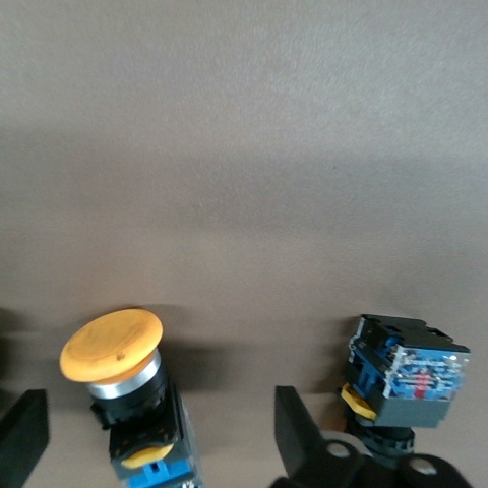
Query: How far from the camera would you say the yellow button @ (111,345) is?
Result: 14.0 centimeters.
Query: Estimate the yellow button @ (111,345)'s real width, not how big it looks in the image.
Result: 3.9 centimeters.
